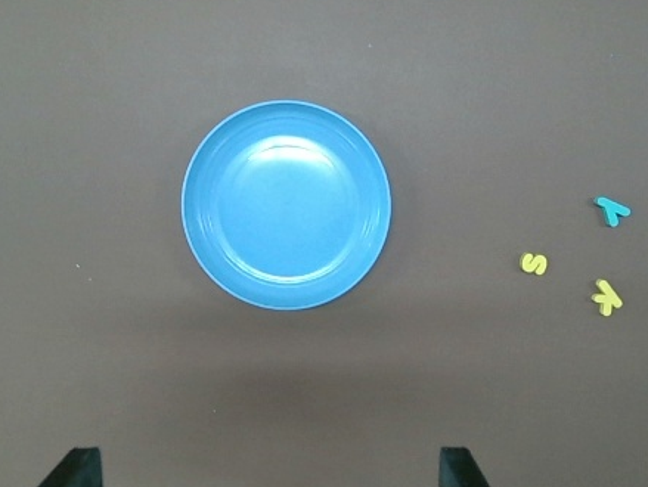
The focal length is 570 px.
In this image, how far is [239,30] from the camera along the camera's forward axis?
0.543m

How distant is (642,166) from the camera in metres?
0.563

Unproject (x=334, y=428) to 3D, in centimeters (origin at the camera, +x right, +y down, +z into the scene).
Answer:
(1.0, 19.0, 58.7)

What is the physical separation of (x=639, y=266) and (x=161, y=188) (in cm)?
48.0

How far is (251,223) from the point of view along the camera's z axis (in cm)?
55.5

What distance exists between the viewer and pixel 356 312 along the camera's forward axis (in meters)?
0.574

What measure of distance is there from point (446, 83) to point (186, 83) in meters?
0.250

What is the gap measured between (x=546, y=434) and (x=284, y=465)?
27.2 cm

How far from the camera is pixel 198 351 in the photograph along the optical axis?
577 mm

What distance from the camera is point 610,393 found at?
587 millimetres

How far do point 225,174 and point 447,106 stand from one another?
0.224 metres

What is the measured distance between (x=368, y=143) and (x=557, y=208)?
0.200 metres

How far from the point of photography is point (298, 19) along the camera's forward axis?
0.543 metres

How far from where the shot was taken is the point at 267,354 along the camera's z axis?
0.578 metres

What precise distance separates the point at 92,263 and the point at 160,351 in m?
0.112

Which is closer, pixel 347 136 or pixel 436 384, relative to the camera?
pixel 347 136

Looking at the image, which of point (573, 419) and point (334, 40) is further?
point (573, 419)

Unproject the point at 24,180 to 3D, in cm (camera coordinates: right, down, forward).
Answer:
(-29.7, -6.2, 55.6)

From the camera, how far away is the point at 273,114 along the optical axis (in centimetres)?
53.6

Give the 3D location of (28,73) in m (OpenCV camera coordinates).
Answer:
(-0.287, -0.166, 0.545)
